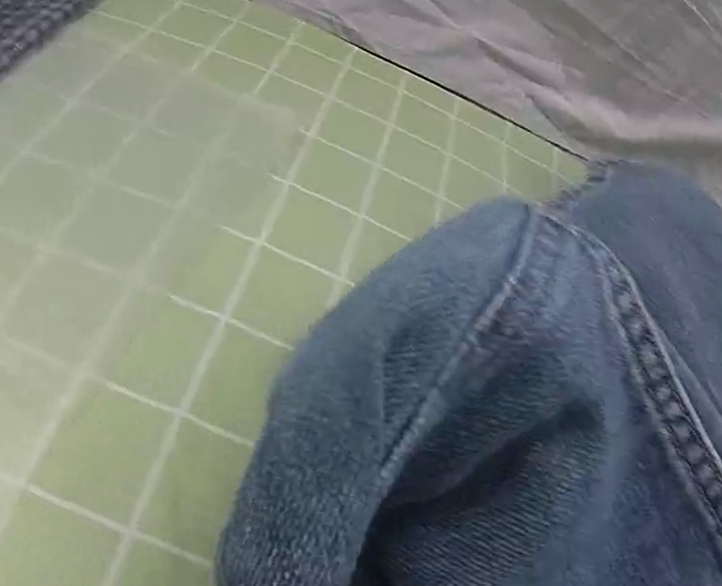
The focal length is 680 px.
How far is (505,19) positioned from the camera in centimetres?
43.5

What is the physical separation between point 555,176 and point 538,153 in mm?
20

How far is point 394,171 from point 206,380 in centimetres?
17.8

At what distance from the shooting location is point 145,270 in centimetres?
26.0

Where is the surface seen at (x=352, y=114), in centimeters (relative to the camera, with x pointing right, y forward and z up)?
(-0.3, 39.0, 10.5)

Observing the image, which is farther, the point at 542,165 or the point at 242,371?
the point at 542,165

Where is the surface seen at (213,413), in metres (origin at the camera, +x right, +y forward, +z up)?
(-0.052, 0.233, -0.042)

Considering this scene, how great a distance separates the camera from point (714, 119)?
17.12 inches

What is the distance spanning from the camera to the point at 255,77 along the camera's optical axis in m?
0.38

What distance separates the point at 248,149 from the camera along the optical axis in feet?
1.09

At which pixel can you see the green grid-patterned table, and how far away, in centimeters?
(14, 369), 21.1 centimeters

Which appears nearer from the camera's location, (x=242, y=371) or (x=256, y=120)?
(x=242, y=371)

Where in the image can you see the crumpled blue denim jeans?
(567, 459)

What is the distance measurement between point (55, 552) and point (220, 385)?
86 millimetres

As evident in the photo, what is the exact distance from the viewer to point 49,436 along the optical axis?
202 mm

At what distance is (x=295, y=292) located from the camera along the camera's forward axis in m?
0.28

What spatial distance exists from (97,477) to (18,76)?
223 millimetres

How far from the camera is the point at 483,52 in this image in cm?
44.8
